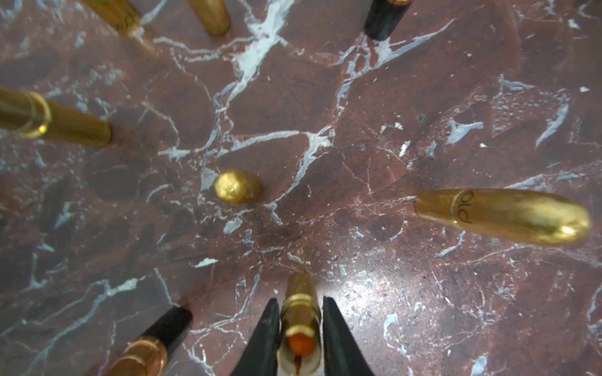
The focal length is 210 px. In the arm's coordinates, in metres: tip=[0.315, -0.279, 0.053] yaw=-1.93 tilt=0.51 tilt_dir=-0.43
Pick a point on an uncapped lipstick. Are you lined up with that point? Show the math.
Uncapped lipstick: at (299, 325)
Spot straight below the gripper: (300, 306)
Error right in the picture ≈ -0.001 m
Error up in the picture ≈ 0.000 m
Picture right, in the arm's axes = (cos(yaw), sin(yaw)) = (cos(-1.93), sin(-1.93)) = (-0.352, -0.936)
Picture up, in the arm's axes = (-sin(yaw), cos(yaw)) = (0.936, -0.352)
Move = error right × picture right + error up × picture up = -0.001 × (-0.352, -0.936) + 0.000 × (0.936, -0.352) = (0.000, 0.001) m
New position = tip + move = (0.315, -0.279) + (0.000, 0.001) = (0.315, -0.278) m
Distance to move = √(0.000² + 0.001²) = 0.001 m
Lined up (within 0.02 m)? 0.001 < 0.02, so yes
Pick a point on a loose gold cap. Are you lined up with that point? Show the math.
Loose gold cap: at (236, 191)
Spot straight below the gripper: (300, 306)
Error right in the picture ≈ -0.030 m
Error up in the picture ≈ 0.049 m
Picture right, in the arm's axes = (cos(yaw), sin(yaw)) = (cos(-1.93), sin(-1.93)) = (-0.352, -0.936)
Picture up, in the arm's axes = (-sin(yaw), cos(yaw)) = (0.936, -0.352)
Move = error right × picture right + error up × picture up = -0.030 × (-0.352, -0.936) + 0.049 × (0.936, -0.352) = (0.056, 0.011) m
New position = tip + move = (0.315, -0.279) + (0.056, 0.011) = (0.371, -0.268) m
Distance to move = √(0.056² + 0.011²) = 0.057 m
Lined up (within 0.02 m)? 0.057 ≥ 0.02, so no
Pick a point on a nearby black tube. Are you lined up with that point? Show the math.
Nearby black tube: at (169, 325)
Spot straight below the gripper: (300, 306)
Error right in the picture ≈ -0.071 m
Error up in the picture ≈ -0.020 m
Picture right, in the arm's axes = (cos(yaw), sin(yaw)) = (cos(-1.93), sin(-1.93)) = (-0.352, -0.936)
Picture up, in the arm's axes = (-sin(yaw), cos(yaw)) = (0.936, -0.352)
Move = error right × picture right + error up × picture up = -0.071 × (-0.352, -0.936) + (-0.020) × (0.936, -0.352) = (0.006, 0.073) m
New position = tip + move = (0.315, -0.279) + (0.006, 0.073) = (0.321, -0.206) m
Distance to move = √(0.006² + 0.073²) = 0.073 m
Lined up (within 0.02 m)? 0.073 ≥ 0.02, so no
